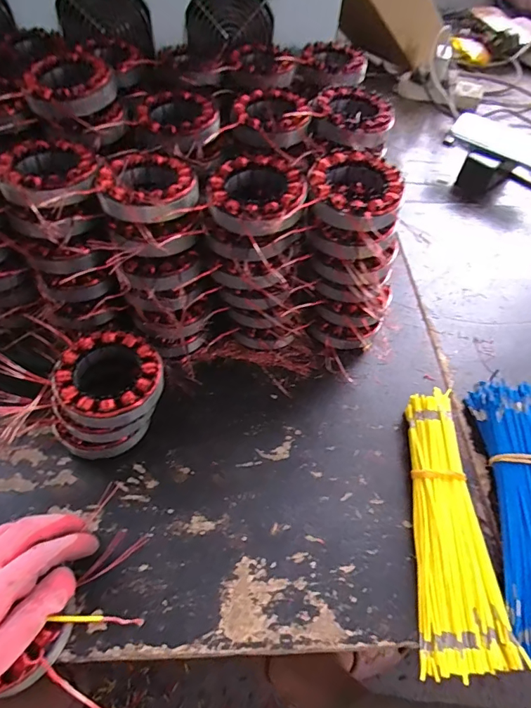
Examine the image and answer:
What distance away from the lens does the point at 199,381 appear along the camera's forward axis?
46.8 centimetres

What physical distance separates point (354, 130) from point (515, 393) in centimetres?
32.0

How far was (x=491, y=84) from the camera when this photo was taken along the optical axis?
3.349ft

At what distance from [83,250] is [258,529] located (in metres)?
0.307

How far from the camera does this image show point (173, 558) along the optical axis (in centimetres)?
36.7

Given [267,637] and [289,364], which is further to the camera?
[289,364]

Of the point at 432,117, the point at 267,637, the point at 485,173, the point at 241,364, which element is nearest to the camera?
the point at 267,637

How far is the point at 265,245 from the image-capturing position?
384 millimetres

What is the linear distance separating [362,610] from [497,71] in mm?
1218

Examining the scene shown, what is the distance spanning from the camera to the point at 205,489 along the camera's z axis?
0.405 m

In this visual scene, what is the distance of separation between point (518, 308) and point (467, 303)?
0.067m

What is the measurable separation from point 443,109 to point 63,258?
794 mm

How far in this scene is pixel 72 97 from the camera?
0.415 metres

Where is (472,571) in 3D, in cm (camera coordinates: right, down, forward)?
(17.1, 18.0, 35.8)

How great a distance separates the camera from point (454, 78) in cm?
88.6

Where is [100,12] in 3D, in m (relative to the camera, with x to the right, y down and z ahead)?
(-0.209, -0.433, 0.549)

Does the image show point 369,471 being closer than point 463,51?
Yes

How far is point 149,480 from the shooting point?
40.8cm

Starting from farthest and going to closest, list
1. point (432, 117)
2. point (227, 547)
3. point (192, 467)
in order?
point (432, 117) → point (192, 467) → point (227, 547)

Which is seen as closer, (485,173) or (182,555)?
(182,555)

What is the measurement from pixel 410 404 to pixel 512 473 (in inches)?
4.33

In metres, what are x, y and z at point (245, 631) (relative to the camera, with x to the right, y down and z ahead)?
(-0.016, 0.216, 0.337)

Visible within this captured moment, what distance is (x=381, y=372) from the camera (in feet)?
1.634
